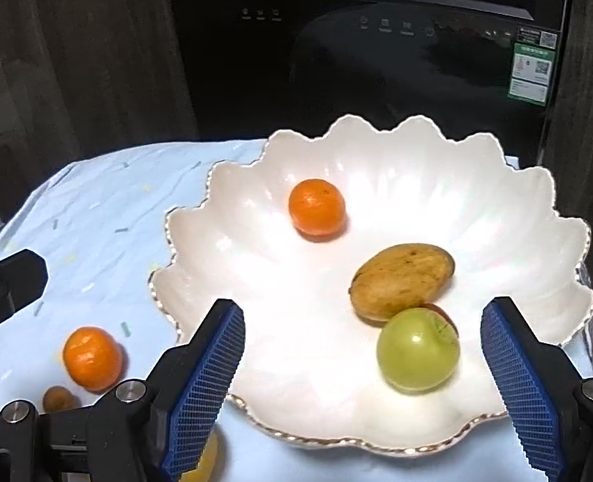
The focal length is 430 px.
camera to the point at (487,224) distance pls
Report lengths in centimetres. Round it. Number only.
31
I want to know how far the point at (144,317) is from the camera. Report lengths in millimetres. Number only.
322
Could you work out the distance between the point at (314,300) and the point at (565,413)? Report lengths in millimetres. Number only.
245
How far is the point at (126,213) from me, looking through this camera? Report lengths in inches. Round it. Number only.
16
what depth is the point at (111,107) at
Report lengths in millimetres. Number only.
656
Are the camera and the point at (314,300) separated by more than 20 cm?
yep
